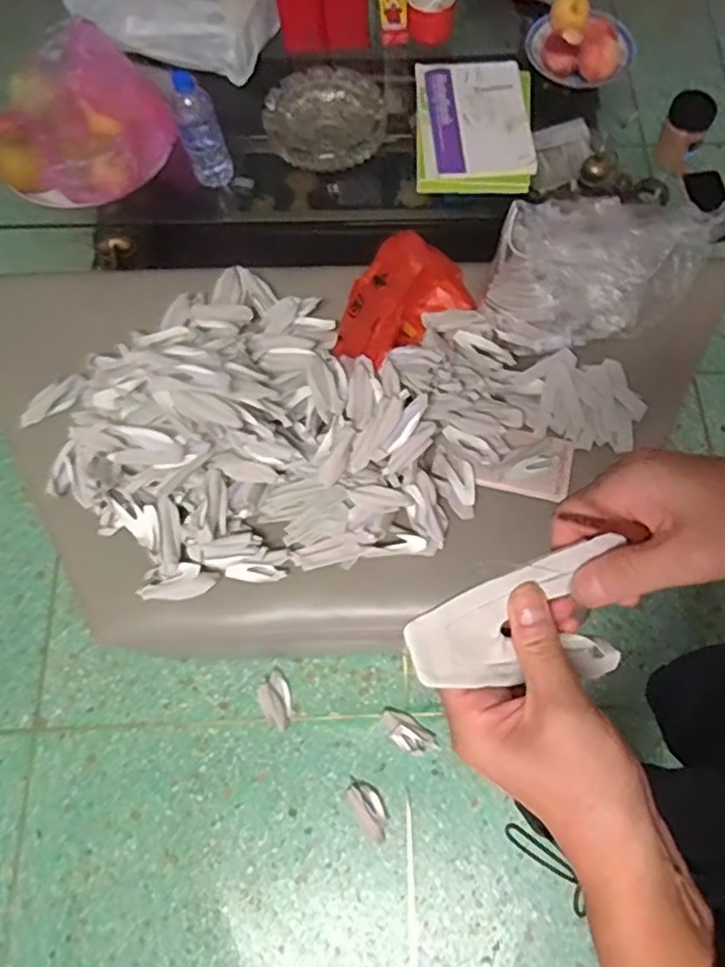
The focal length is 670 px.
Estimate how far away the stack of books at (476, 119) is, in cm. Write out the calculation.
Opposite edges: (476, 62), (476, 195)
True size ≈ 25.0 cm
Size in the image = 195 − 62 = 133 px
Depth = focal length × true size / size in the image = 670 × 25.0 / 133 = 125.9 cm
